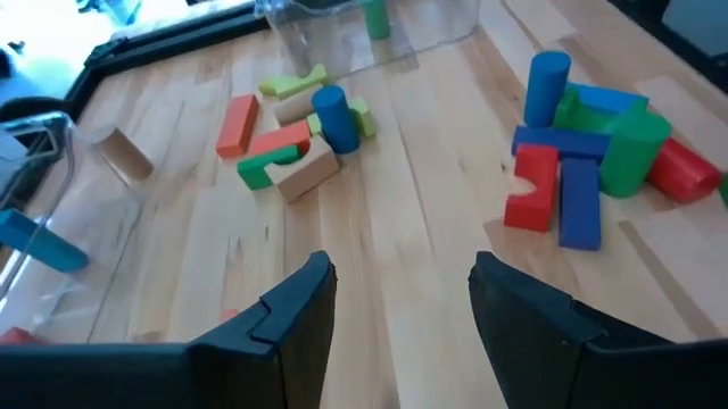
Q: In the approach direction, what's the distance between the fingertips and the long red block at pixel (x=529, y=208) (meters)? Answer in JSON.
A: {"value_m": 0.146}
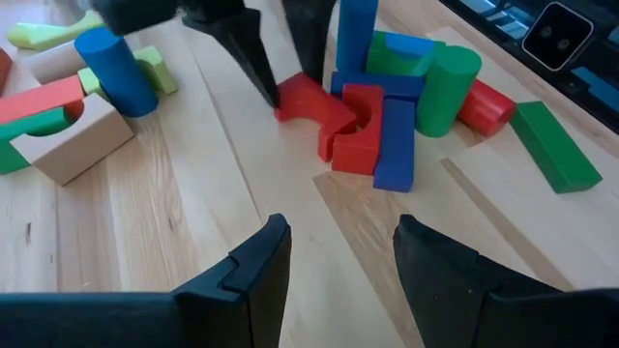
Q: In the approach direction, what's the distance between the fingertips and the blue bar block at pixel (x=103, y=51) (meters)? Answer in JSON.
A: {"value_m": 0.124}
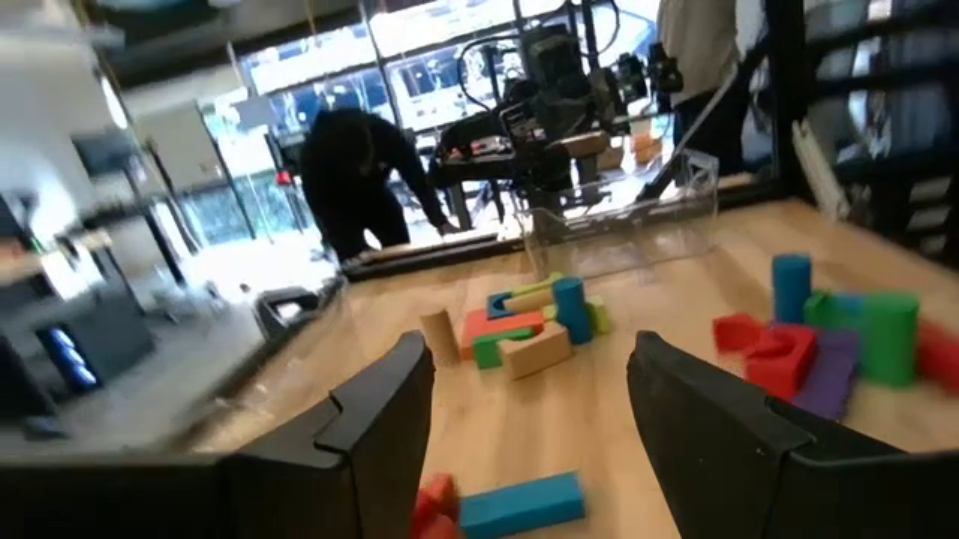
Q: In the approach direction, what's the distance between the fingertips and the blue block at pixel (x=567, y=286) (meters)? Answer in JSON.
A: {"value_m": 0.308}
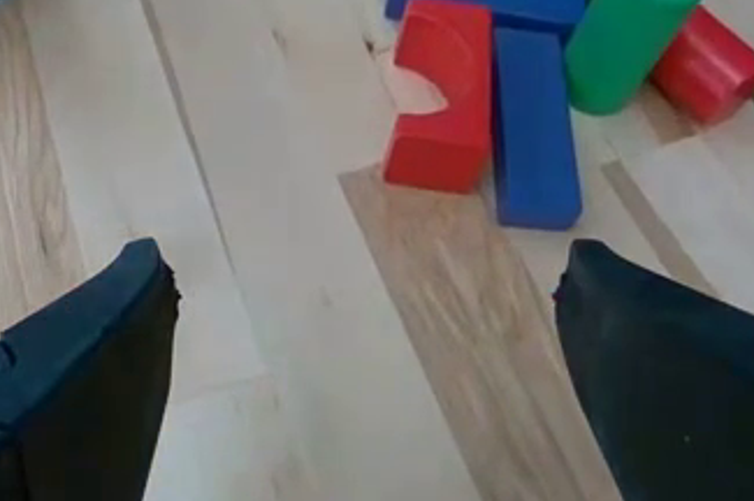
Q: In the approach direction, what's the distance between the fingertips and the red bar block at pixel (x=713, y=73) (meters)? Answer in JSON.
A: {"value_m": 0.157}
